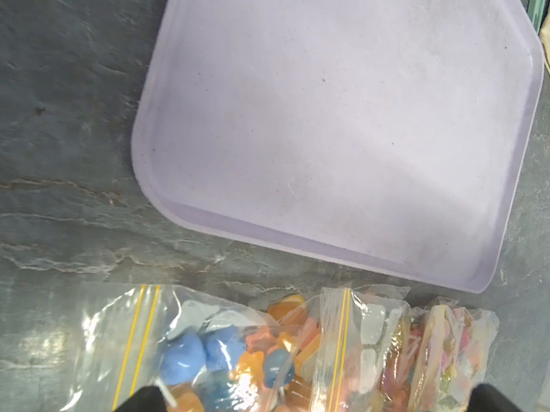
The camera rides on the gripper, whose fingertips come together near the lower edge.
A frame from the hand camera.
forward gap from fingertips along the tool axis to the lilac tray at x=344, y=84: 16 cm
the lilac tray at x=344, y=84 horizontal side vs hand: right
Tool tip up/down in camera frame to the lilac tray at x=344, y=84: up
